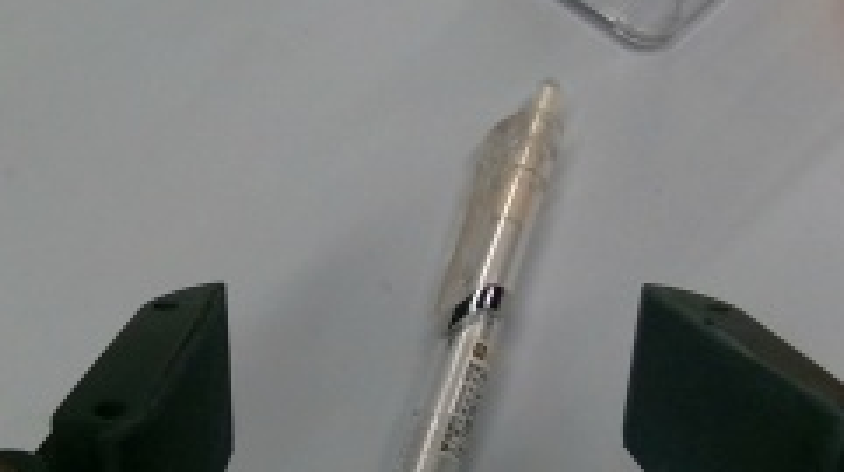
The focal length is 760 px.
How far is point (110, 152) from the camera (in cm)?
19.3
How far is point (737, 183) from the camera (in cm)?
16.4
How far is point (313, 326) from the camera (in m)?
0.167
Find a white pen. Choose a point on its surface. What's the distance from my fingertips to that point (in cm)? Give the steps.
Where the fingertips would meet: at (443, 382), depth ~ 11.4 cm
White pen: at (516, 166), depth ~ 16.6 cm
Forward = object depth - fingertip depth = 16.6 - 11.4 = 5.2 cm
Right of the fingertips ~ 2.1 cm
Down from the fingertips ~ -4.4 cm
Straight-line distance = sqrt(forward**2 + right**2 + down**2) = sqrt(5.2**2 + 2.1**2 + (-4.4)**2) = 7.1 cm
